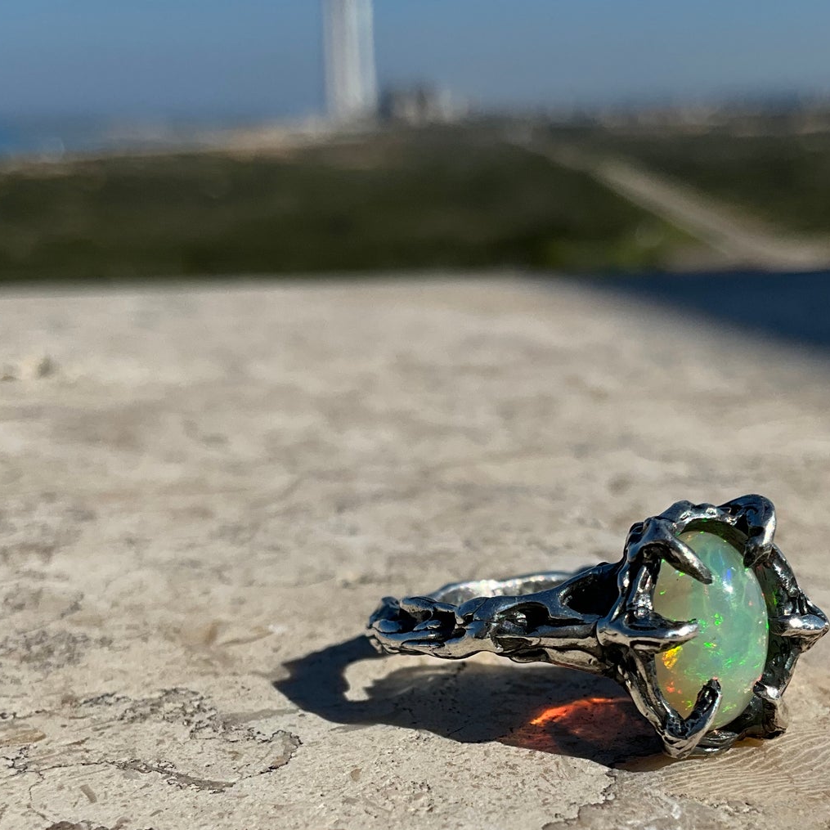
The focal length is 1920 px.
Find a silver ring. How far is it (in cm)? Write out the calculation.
Pixel: (644, 624)
Edge pixels: (371, 617), (825, 628)
Size in pixels = √((825 - 371)² + (628 - 617)²) = 454 px
Real size ≈ 2.7 cm
Depth = focal length · real size / size in pixels = 1920 · 2.7 / 454 = 11.4 cm
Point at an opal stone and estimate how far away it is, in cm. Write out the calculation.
Pixel: (719, 629)
Edge pixels: (712, 534), (715, 724)
Size in pixels = √((715 - 712)² + (724 - 534)²) = 190 px
Real size ≈ 1.1 cm
Depth = focal length · real size / size in pixels = 1920 · 1.1 / 190 = 11.1 cm
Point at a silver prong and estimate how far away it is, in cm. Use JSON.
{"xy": [648, 632], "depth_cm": 11.2}
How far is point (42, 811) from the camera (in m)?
0.114
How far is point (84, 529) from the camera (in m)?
0.157
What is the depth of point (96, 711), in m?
0.126
